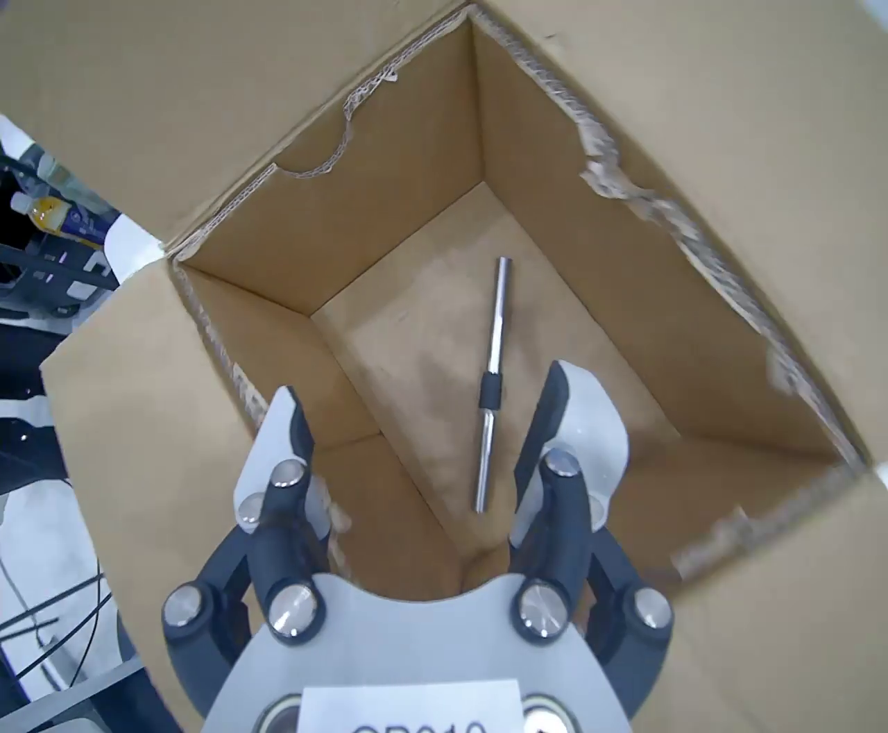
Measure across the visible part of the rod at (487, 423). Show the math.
Actual size: about 23.4 cm
Endpoints: (478, 513), (505, 257)
Size in the image = sqrt((505 - 478)^2 + (513 - 257)^2) = 257 px
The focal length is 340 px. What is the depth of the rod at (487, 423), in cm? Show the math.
Depth = focal length * actual size / size in the image = 340 * 23.4 / 257 = 31.0 cm
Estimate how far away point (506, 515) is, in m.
0.307
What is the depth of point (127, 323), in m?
0.203
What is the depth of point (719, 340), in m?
0.166
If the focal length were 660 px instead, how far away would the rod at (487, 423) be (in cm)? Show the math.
Depth = focal length * actual size / size in the image = 660 * 23.4 / 257 = 60.1 cm
